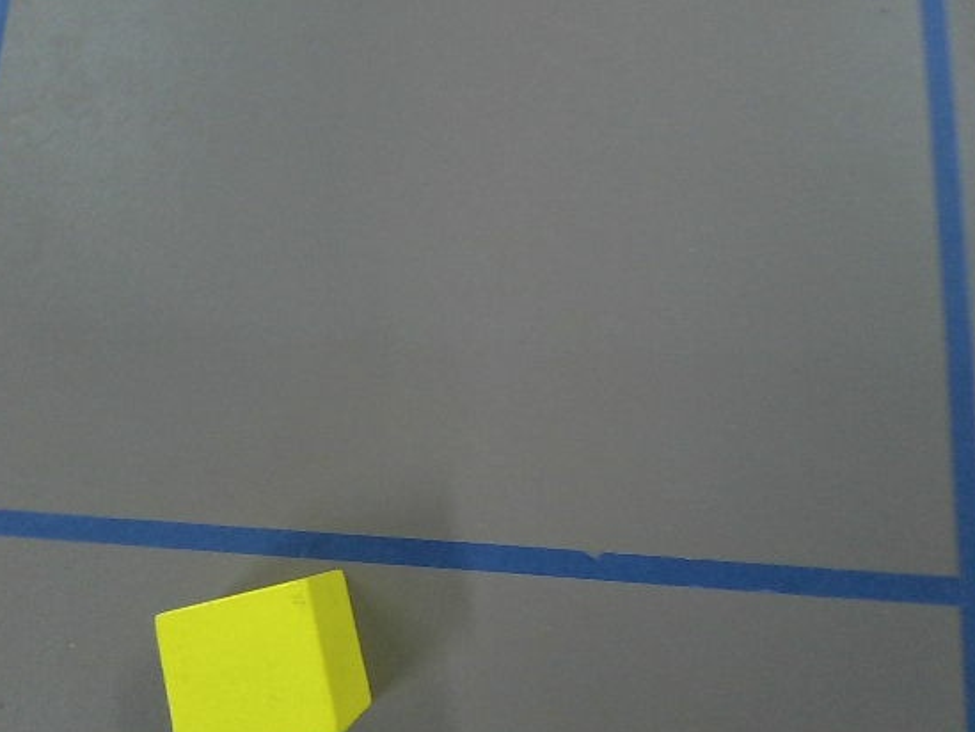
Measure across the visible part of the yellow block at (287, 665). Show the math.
Actual span ≈ 6.3 cm
Edge pixels: (167, 694), (359, 648)
Span in pixels = sqrt((359 - 167)^2 + (694 - 648)^2) = 197 px
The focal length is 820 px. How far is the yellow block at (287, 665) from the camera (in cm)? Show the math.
Depth = focal length * actual span / span in pixels = 820 * 6.3 / 197 = 26.2 cm
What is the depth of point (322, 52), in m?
0.35
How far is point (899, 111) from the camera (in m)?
0.33
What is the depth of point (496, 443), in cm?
31.4
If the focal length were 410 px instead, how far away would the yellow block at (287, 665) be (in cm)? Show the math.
Depth = focal length * actual span / span in pixels = 410 * 6.3 / 197 = 13.1 cm
